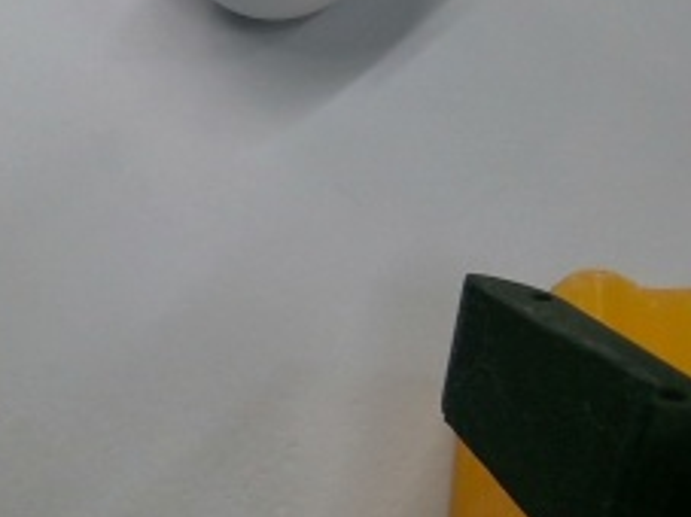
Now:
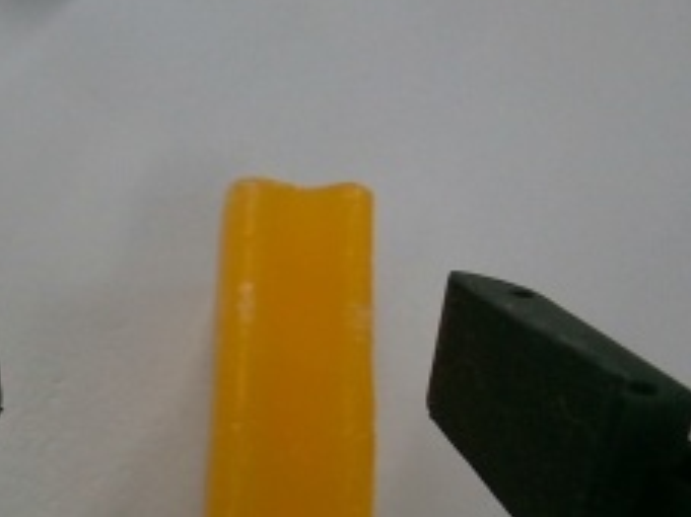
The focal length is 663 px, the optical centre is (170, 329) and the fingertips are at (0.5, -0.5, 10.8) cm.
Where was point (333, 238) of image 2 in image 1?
[683, 336]
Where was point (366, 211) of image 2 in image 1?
out of view
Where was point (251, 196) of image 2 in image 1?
[598, 285]
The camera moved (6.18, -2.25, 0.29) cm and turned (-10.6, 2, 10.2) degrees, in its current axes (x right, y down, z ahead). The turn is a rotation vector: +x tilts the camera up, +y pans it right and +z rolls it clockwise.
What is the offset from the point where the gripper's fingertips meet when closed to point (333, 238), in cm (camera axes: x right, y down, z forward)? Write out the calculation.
Match in image 1: (683, 336)
Lens distortion: small
Without the rotation = (683, 336) rotated by (10.6, -2, -10.2) degrees = (643, 124)
Parallax in x = 643 - 333 = 310 px
Pixels from centre = 643 - 170 = 473 px
Depth = (focal length * move right - pixels from centre * move ahead) / parallax = (663 * 6.18 - 473 * 0.29) / 310 = (4097.34 - 137.17) / 310 = 3960.17 / 310 = 12.8 cm
Right of the camera = (x - centre x) * depth / focal length = (333 - 170) * 12.8 / 663 = 3.1 cm
Down from the camera = (y - centre y) * depth / focal length = (238 - 329) * 12.8 / 663 = -1.8 cm
Offset = (right, down, depth) - fingertips = (3.1, -1.8, 12.8) - (0.5, -0.5, 10.8) = (2.6, -1.3, 2.0) cm
Between the fingers? no
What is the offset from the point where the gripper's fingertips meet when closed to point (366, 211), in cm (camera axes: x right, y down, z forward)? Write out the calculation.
Match in image 1: out of view, so can't triangulate
Depth by eye ≈ 12.7 cm
Right of the camera = (x - centre x) * depth / focal length = (366 - 170) * 12.7 / 663 = 3.8 cm
Down from the camera = (y - centre y) * depth / focal length = (211 - 329) * 12.7 / 663 = -2.3 cm
Offset = (right, down, depth) - fingertips = (3.8, -2.3, 12.7) - (0.5, -0.5, 10.8) = (3.3, -1.8, 1.9) cm
Between the fingers? no
